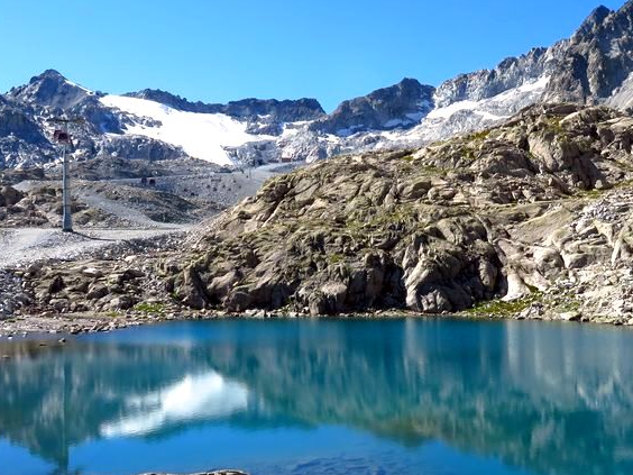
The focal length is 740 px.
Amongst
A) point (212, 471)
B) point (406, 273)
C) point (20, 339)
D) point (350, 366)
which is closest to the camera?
point (212, 471)

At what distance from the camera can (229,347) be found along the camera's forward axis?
59141 millimetres

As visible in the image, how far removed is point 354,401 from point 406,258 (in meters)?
39.9

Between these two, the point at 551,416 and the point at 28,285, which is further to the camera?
the point at 28,285

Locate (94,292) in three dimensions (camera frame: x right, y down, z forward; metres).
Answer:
(-22.98, 5.83, 82.00)

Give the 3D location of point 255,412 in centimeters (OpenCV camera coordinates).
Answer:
(-294, 864, 3724)

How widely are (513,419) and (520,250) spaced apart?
4445 cm

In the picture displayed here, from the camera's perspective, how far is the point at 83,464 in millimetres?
28916

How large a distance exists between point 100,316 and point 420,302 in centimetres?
3156

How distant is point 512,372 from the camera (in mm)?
42558

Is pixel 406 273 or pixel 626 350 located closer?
pixel 626 350

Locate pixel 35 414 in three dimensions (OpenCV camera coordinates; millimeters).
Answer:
(-13324, 8534, 37727)

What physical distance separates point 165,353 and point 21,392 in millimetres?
14845

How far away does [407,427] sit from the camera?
32.0m

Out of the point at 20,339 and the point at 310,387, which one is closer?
the point at 310,387

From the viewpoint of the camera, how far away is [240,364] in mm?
51699

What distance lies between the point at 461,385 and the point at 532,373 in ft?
16.3

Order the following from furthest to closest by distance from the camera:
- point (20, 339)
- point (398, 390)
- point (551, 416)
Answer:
1. point (20, 339)
2. point (398, 390)
3. point (551, 416)

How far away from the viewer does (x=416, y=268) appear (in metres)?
75.5

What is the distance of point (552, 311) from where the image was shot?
63899 millimetres

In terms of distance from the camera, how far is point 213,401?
4025cm

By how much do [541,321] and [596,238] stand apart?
1243cm

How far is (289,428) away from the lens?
33.7 metres
